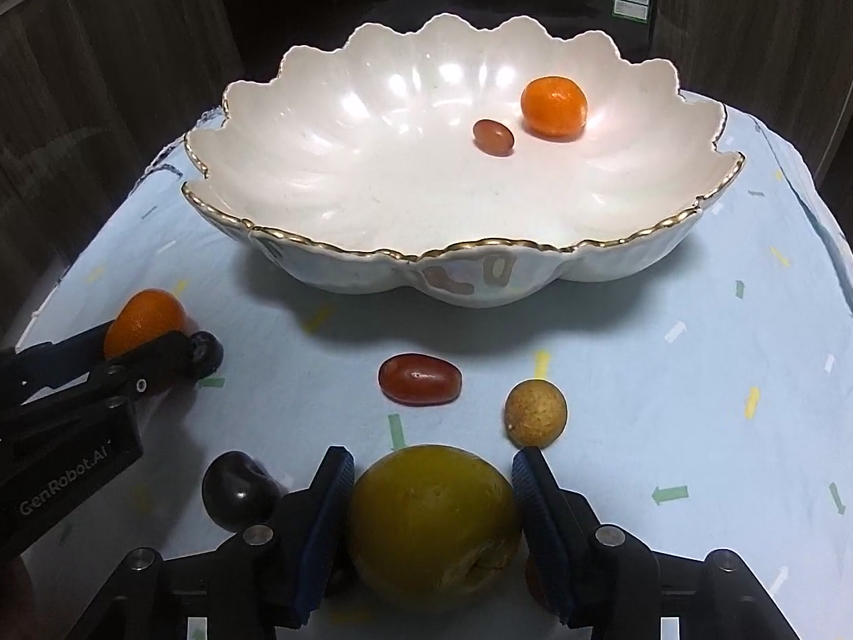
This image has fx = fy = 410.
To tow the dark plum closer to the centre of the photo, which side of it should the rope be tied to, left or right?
right

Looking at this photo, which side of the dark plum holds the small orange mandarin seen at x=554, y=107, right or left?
right

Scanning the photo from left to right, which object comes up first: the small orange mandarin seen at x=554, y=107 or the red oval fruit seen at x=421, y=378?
the red oval fruit

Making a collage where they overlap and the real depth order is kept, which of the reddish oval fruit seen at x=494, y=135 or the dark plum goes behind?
the reddish oval fruit

